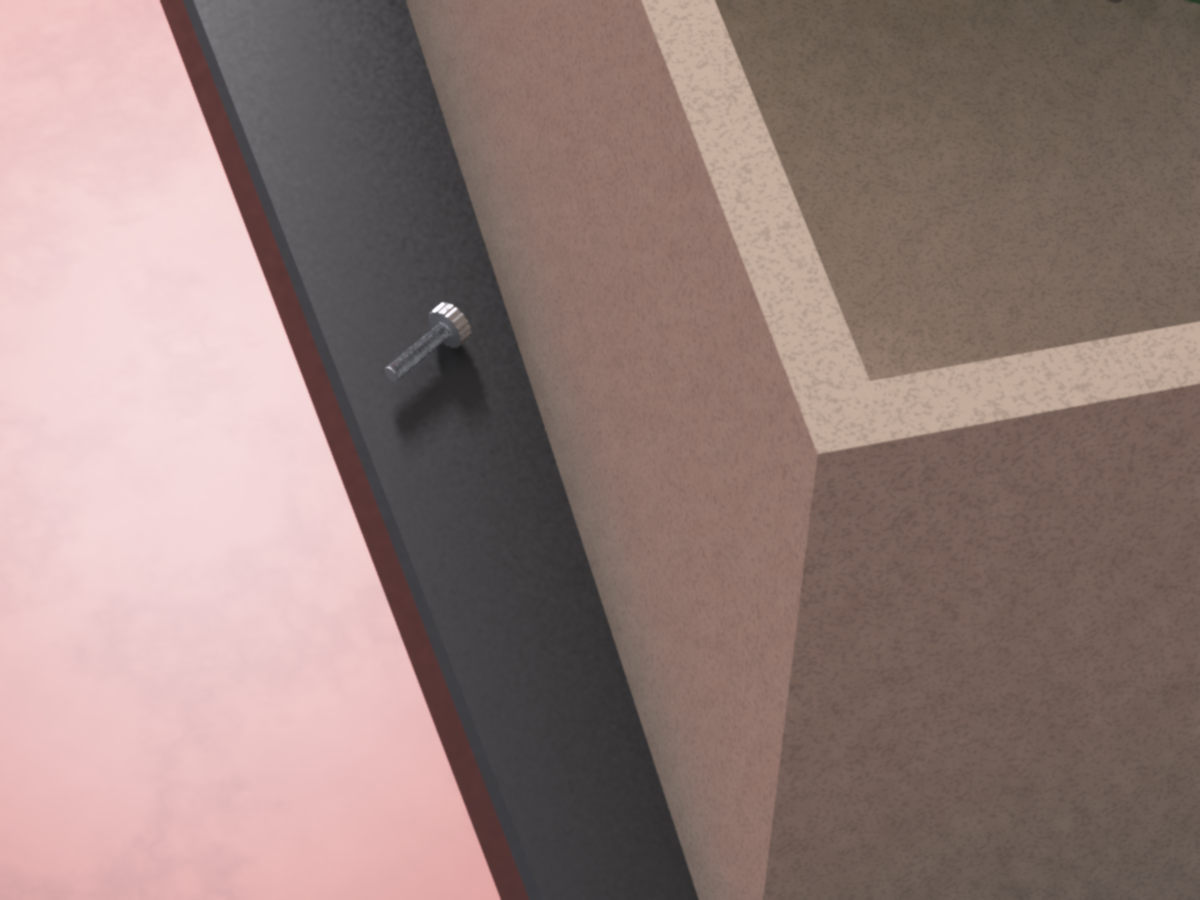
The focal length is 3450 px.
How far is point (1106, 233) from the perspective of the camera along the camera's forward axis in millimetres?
765

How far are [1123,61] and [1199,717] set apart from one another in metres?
0.252

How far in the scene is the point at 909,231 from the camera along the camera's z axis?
764 millimetres

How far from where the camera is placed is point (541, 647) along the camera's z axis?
2.269ft

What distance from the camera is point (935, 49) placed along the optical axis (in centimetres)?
80.1

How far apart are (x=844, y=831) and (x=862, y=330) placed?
18.2 cm

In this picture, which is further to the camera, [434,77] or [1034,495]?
[434,77]

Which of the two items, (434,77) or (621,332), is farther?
(434,77)

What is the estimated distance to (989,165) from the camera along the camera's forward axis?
778 millimetres

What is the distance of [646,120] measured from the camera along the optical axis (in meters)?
0.578

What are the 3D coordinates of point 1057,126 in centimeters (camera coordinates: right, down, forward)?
(10.4, -7.4, 78.6)

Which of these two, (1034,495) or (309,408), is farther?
(309,408)

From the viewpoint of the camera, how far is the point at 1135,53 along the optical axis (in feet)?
2.632

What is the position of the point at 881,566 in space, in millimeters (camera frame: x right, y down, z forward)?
(43, 18, 531)

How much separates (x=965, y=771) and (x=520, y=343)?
0.629ft

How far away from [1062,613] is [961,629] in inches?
0.68

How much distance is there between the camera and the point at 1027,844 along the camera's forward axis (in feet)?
1.991
